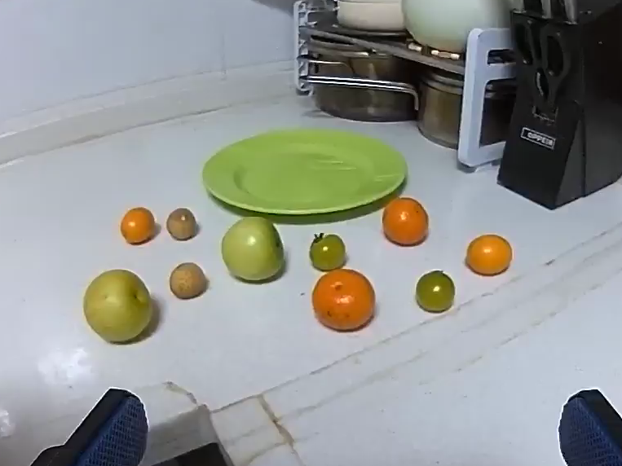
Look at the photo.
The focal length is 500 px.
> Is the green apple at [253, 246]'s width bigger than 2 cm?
yes
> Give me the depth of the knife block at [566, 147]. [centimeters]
47.1 cm
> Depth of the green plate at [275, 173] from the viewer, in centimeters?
55.7 cm
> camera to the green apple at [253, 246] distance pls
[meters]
0.368 m
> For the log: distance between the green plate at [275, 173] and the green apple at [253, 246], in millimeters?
206 mm
